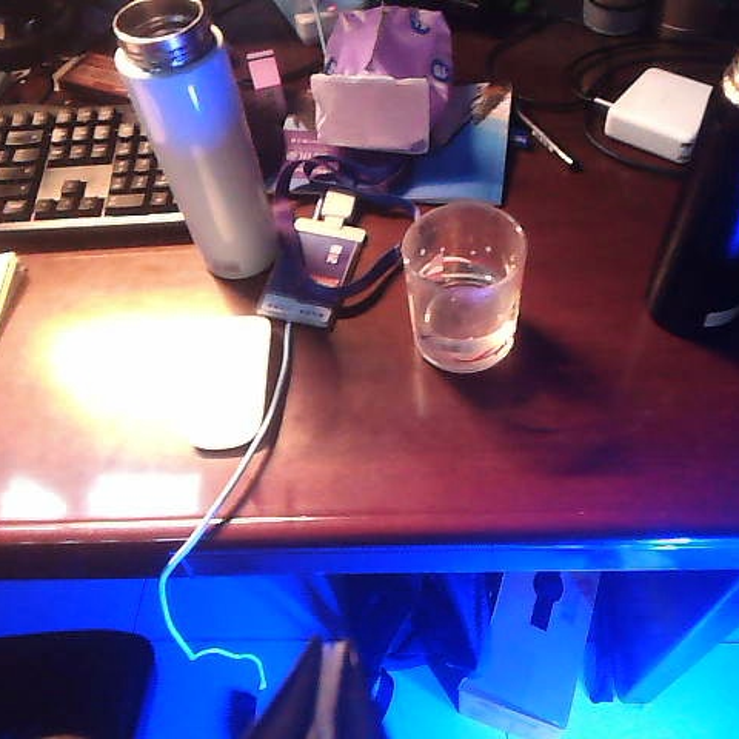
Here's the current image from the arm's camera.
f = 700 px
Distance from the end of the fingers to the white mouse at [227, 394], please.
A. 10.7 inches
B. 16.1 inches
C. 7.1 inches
B
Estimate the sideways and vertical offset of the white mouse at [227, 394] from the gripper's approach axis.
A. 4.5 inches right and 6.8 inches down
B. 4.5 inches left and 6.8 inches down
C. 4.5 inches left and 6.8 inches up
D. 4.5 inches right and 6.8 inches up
B
